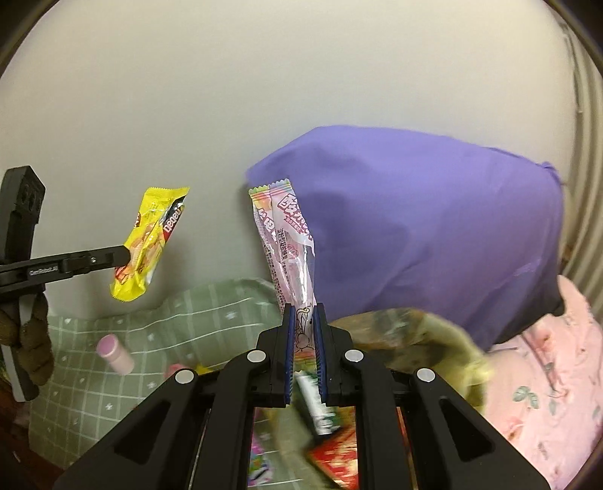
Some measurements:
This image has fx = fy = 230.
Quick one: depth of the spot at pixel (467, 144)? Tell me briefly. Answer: It's about 0.324 meters away.
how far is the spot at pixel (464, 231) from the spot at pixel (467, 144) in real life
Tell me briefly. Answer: Looks like 0.195 meters.
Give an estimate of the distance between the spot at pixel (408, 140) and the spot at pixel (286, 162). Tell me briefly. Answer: About 0.184 meters apart.
